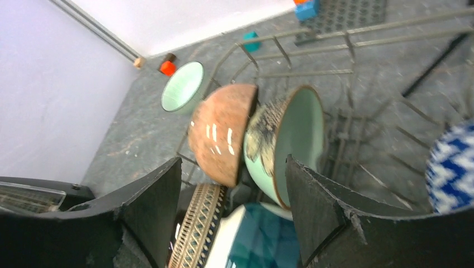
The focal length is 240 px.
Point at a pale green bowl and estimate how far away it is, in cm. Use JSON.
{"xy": [185, 87], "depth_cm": 49.4}
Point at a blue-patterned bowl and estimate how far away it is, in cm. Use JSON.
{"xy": [450, 170], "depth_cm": 14.9}
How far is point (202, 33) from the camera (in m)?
0.629
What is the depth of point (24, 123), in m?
0.644
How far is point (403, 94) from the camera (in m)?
0.264
